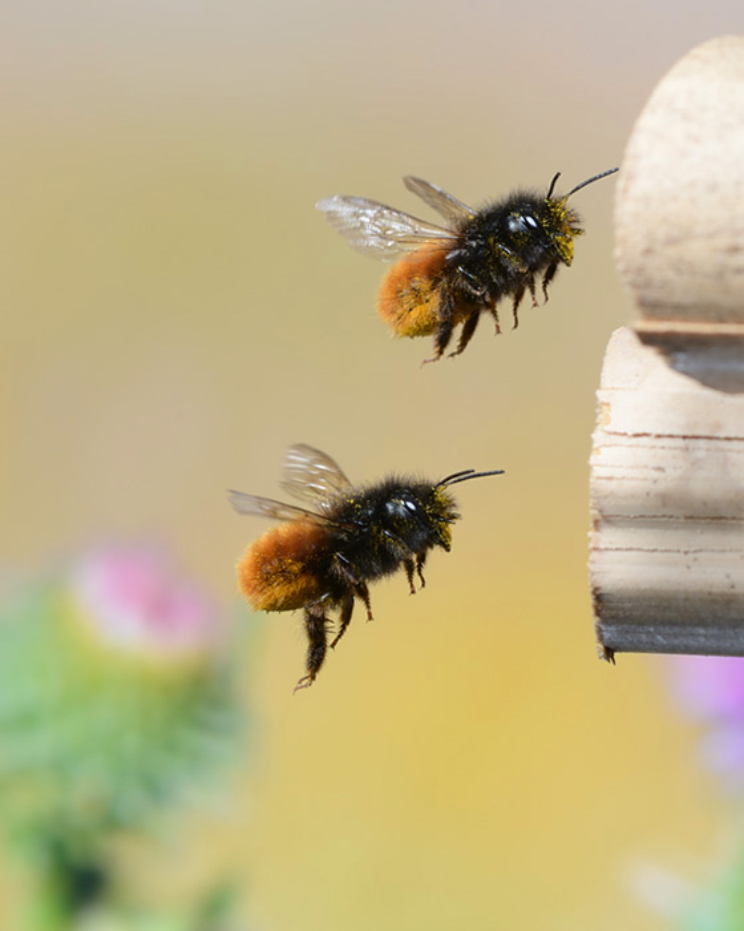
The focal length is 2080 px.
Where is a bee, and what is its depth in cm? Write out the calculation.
Location: (460, 256)
Opposite edges: (354, 248), (582, 232)
Size in the image = sqrt((582 - 354)^2 + (248 - 232)^2) = 229 px
Physical size ≈ 1.4 cm
Distance = focal length * physical size / size in the image = 2080 * 1.4 / 229 = 12.7 cm
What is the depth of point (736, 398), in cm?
8.8
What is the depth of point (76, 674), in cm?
18.9
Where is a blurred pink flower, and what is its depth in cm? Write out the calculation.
Location: (144, 603)
Opposite edges: (73, 569), (222, 639)
Size in the image = sqrt((222 - 73)^2 + (639 - 569)^2) = 165 px
Physical size ≈ 1.5 cm
Distance = focal length * physical size / size in the image = 2080 * 1.5 / 165 = 18.9 cm
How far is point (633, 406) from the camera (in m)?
0.089
